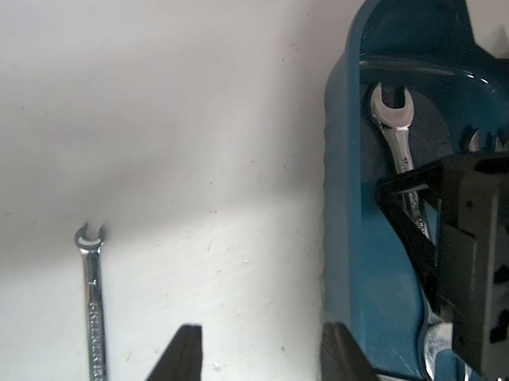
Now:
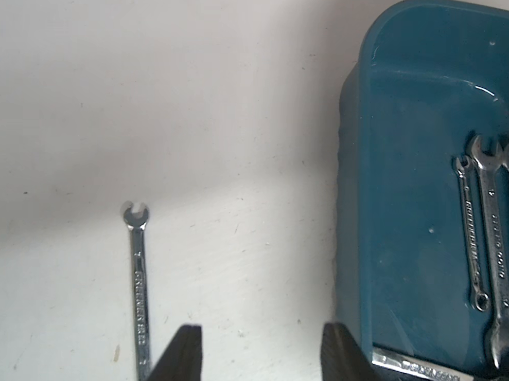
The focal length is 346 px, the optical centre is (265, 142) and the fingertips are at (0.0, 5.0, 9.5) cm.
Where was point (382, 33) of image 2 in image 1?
[371, 17]
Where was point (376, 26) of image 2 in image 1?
[365, 10]
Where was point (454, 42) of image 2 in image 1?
[449, 27]
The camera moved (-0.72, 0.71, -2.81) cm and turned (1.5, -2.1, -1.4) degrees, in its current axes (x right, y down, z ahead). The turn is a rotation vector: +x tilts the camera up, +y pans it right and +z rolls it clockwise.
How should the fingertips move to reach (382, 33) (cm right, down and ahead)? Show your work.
In image 1: (371, 17)
Lens distortion: small
Without the rotation = (371, 17) rotated by (-1.5, 2.1, 1.4) degrees = (387, 28)
Shift in x = 387 − 382 = 5 px, too small to triangulate
Depth ≈ 20.6 cm
Right of the camera ≈ 6.9 cm
Down from the camera ≈ -6.1 cm
From the fingertips = (right, down, depth) − fingertips = (6.9, -6.1, 20.6) − (0.0, 5.0, 9.5) = (6.9, -11.1, 11.1) cm
Is that point where the fingertips would close? no
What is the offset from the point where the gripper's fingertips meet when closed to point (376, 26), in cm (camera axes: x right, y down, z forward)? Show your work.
In image 1: (365, 10)
Lens distortion: small
Without the rotation = (365, 10) rotated by (-1.5, 2.1, 1.4) degrees = (381, 21)
Shift in x = 381 − 376 = 5 px, too small to triangulate
Depth ≈ 19.4 cm
Right of the camera ≈ 6.2 cm
Down from the camera ≈ -6.1 cm
From the fingertips = (right, down, depth) − fingertips = (6.2, -6.1, 19.4) − (0.0, 5.0, 9.5) = (6.2, -11.1, 9.9) cm
Is that point where the fingertips would close? no
